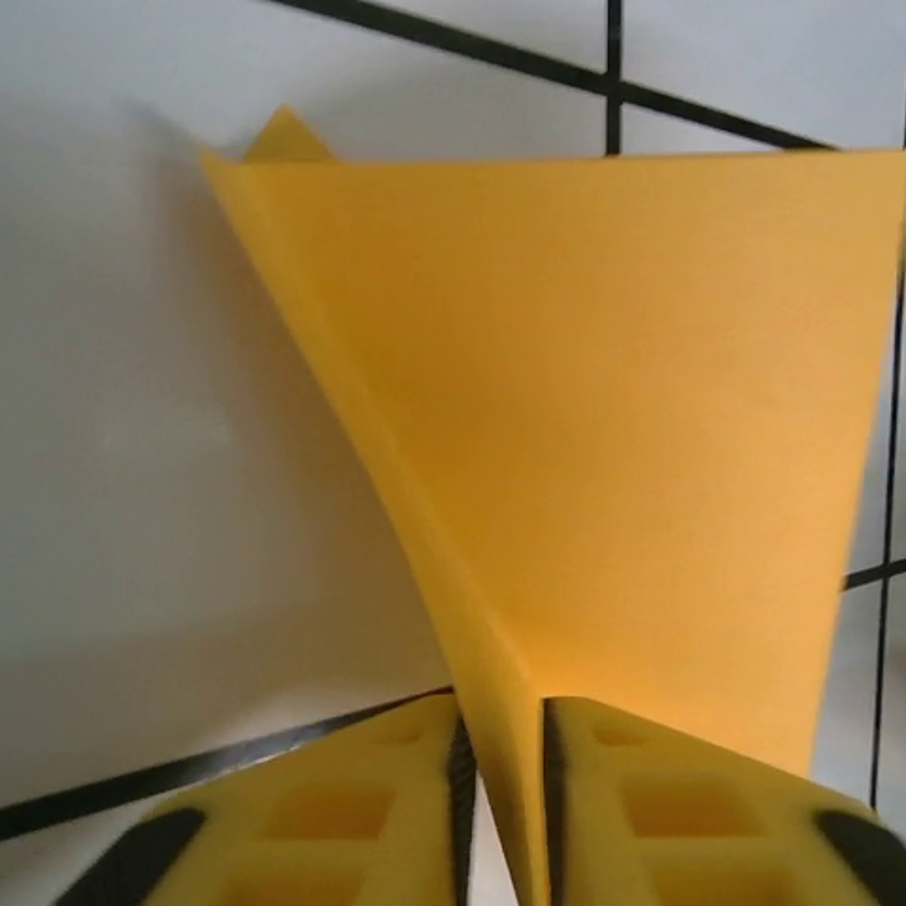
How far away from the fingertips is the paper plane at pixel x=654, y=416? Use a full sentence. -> From the end effector fingertips to the paper plane at pixel x=654, y=416 it is 1.7 in.
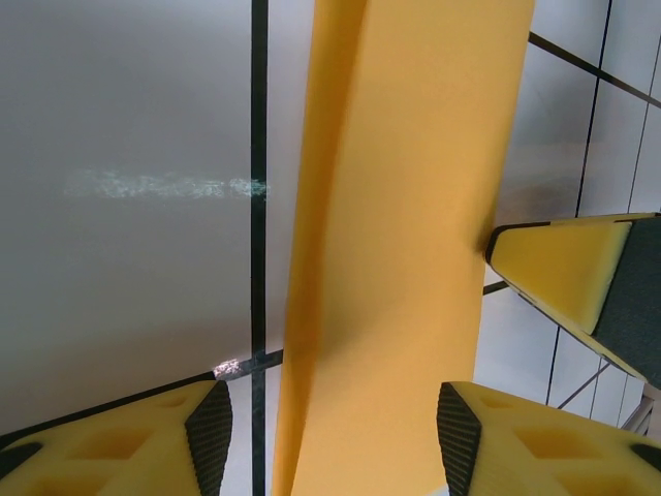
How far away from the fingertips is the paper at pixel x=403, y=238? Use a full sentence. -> From the end effector fingertips to the paper at pixel x=403, y=238 it is 2.1 in.
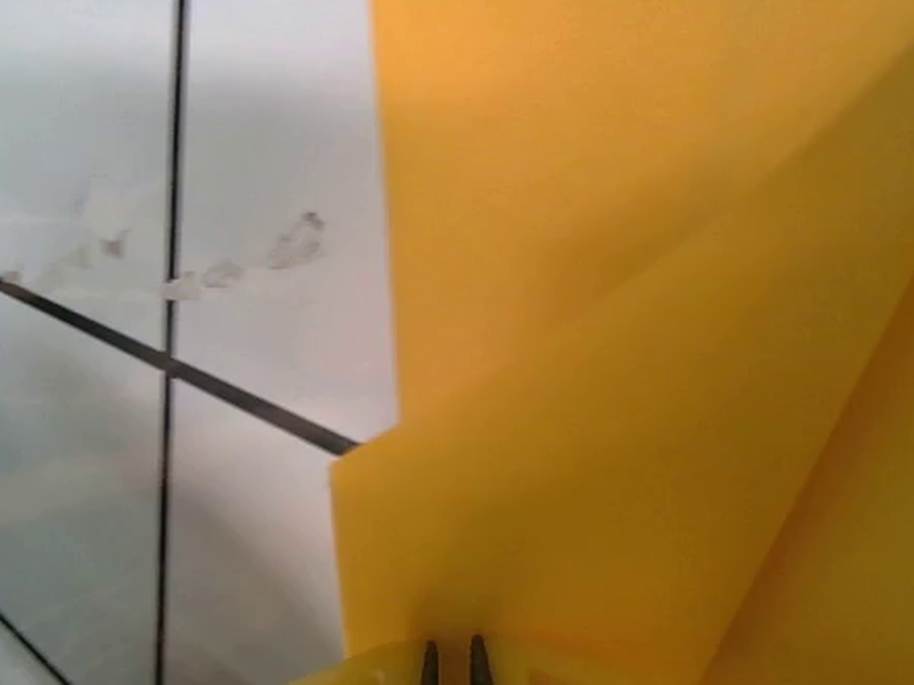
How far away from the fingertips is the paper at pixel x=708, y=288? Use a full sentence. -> From the end effector fingertips to the paper at pixel x=708, y=288 it is 2.0 in.
